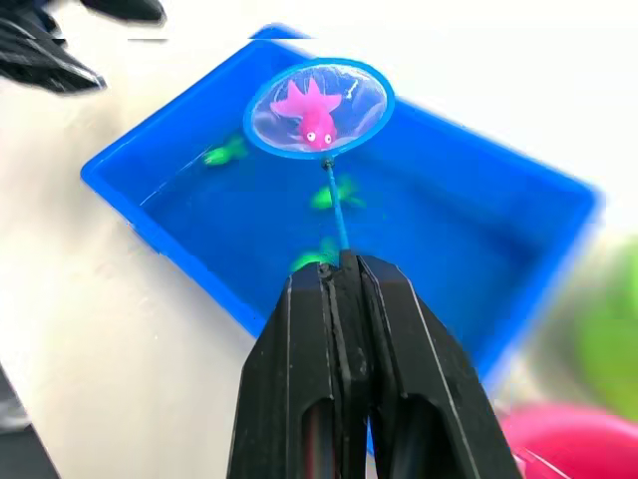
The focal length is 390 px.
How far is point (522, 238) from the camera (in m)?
0.255
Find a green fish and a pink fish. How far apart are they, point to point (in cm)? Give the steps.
Green fish: at (217, 157), depth ≈ 32.9 cm
Pink fish: at (313, 107), depth ≈ 19.3 cm
Difference in the image plane ≈ 8.2 cm
Depth difference = 32.9 - 19.3 = 13.6 cm
Distance = sqrt(difference in the image plane^2 + depth difference^2) = sqrt(8.2^2 + 13.6^2) = 15.9 cm
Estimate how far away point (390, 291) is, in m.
0.070
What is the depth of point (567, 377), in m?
0.225
